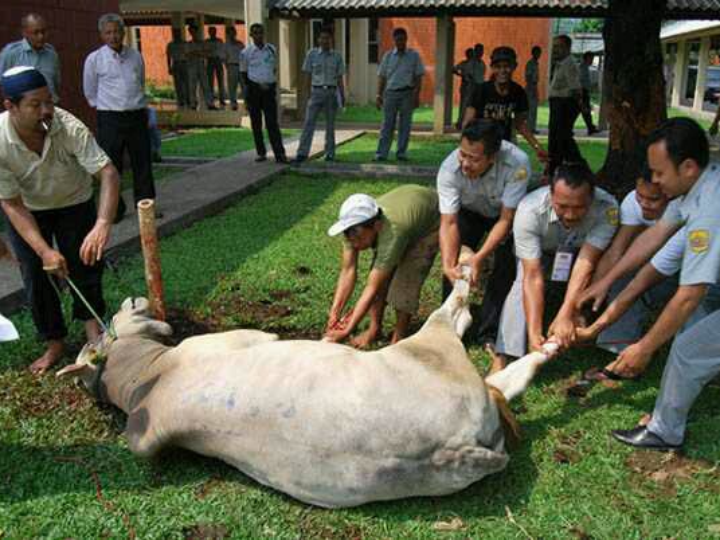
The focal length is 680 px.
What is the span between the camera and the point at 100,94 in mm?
6807

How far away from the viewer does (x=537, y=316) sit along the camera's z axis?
12.2 feet

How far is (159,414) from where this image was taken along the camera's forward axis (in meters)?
2.96

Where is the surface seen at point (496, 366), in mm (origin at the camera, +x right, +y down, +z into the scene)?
(801, 564, 4000)

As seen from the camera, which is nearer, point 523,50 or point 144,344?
point 144,344

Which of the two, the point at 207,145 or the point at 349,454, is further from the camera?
the point at 207,145

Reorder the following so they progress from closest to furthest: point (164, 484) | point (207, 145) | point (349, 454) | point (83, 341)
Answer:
1. point (349, 454)
2. point (164, 484)
3. point (83, 341)
4. point (207, 145)

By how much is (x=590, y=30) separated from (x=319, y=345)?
178ft

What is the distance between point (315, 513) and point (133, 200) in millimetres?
5918

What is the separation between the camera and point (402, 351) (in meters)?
2.95

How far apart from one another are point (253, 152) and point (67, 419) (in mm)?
8821

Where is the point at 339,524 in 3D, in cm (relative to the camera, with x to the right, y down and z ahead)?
(-8, 104, 279)

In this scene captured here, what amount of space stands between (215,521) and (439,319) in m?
1.40

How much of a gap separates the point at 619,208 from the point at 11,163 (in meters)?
3.39

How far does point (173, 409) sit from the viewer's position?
2.89 metres

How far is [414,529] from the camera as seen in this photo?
276 cm

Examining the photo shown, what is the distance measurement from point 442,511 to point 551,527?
0.45 m

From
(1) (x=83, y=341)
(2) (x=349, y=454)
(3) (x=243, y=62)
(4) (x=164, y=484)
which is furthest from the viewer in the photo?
(3) (x=243, y=62)

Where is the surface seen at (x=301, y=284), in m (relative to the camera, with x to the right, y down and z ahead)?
(-0.47, 0.11, 5.47)

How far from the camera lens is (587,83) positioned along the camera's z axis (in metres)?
15.2

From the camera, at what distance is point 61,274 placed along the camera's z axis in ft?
12.0

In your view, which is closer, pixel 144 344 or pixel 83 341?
pixel 144 344

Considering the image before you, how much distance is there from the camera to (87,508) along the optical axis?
293 centimetres
